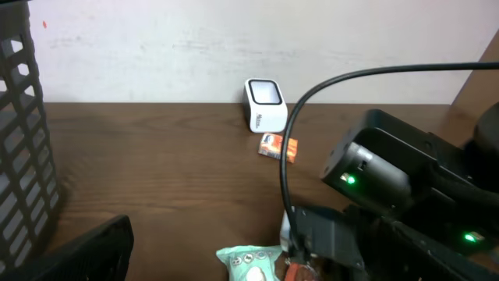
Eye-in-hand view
by how far is the teal packet at x=248, y=261 above or below the gripper axis in the wrist cam image
A rough figure will do.
Answer:
19 cm down
Compute the lateral displacement of the small orange packet at x=270, y=143 from the center of the fingertips. A rough figure will do.
Answer:
4 cm to the right
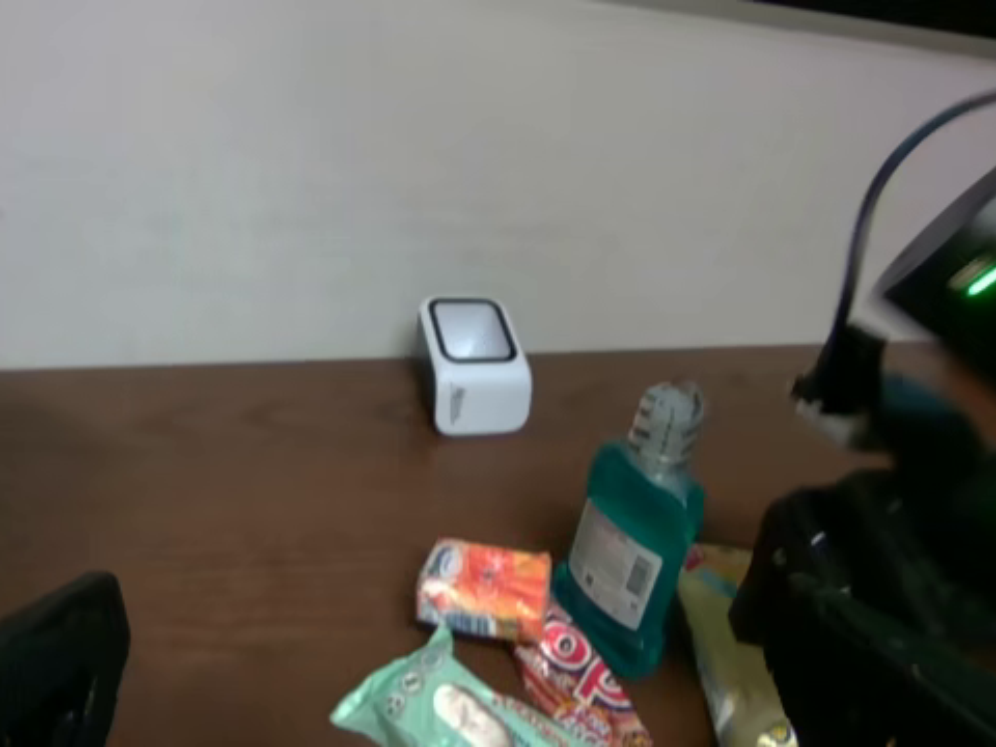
by how far is the red-orange candy wrapper at x=573, y=687 above or below the gripper axis in the wrist cam image
A rough figure will do.
Answer:
24 cm down
Compute the lateral displacement of the green packet at x=422, y=704 from the center of the fingertips. A rough figure will do.
Answer:
1 cm to the left
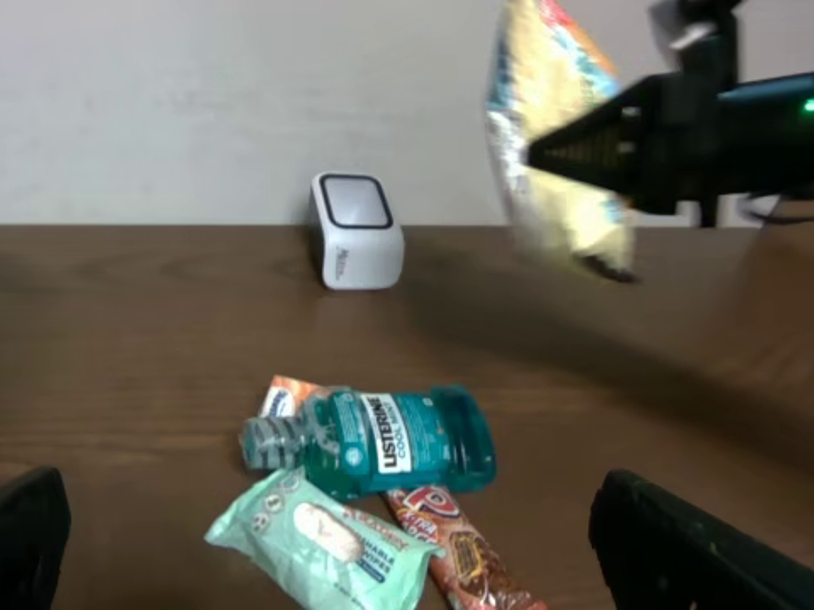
by how far is the green packet above or below the gripper axis in the wrist cam image
A rough figure will do.
Answer:
19 cm down
